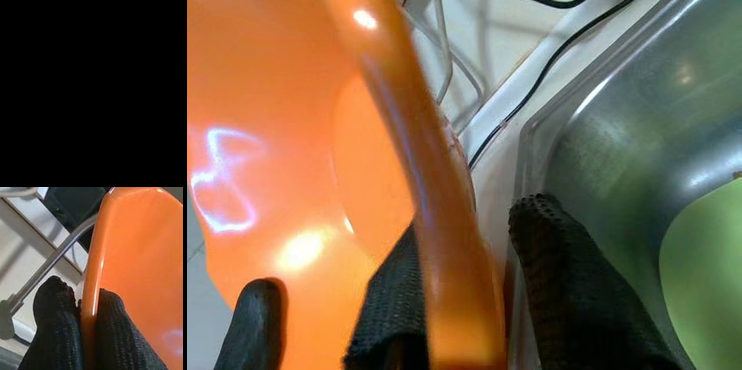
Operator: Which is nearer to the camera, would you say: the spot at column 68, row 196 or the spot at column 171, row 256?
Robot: spot at column 171, row 256
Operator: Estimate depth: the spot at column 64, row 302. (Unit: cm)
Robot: 8.2
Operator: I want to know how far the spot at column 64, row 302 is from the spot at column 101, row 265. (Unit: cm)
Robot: 1.7
